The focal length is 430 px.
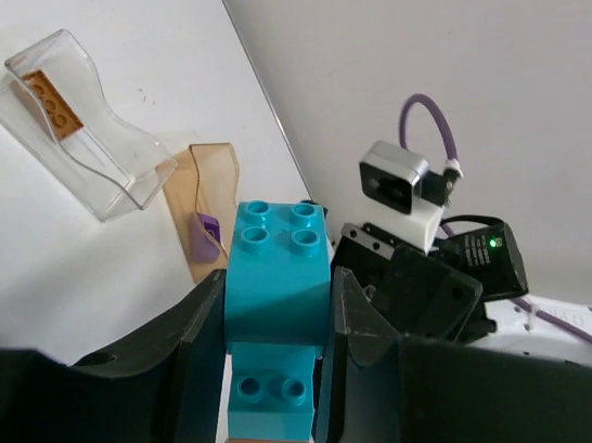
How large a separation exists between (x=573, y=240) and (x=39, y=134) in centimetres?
81.0

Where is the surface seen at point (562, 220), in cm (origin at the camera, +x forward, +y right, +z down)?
(73.8, 45.3, -0.1)

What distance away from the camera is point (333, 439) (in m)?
0.088

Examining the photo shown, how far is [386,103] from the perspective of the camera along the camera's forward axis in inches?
30.31

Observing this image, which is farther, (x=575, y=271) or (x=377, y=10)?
(x=575, y=271)

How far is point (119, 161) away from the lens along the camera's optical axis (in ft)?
1.531

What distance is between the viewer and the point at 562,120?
0.680 m

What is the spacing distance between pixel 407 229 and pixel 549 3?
1.756ft

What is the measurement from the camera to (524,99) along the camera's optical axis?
2.256 ft

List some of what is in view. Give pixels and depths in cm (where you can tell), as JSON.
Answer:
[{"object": "clear container", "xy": [85, 122]}, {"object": "cyan lego", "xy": [277, 285], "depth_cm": 13.0}, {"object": "orange plate", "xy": [52, 101], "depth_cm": 40.1}, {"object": "purple lego", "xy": [202, 237], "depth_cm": 50.5}, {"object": "tan container", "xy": [208, 203], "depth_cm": 56.9}]

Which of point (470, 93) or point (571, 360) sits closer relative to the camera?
point (571, 360)

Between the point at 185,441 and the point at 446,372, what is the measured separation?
59mm

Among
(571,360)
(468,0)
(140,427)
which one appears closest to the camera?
(140,427)

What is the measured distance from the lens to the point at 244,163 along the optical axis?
0.671m

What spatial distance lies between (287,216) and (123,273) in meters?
0.331

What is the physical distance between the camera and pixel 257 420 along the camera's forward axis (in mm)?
146

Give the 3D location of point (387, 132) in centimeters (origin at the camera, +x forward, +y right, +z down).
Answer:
(79.0, 16.7, -16.2)

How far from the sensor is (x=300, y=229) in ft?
0.496
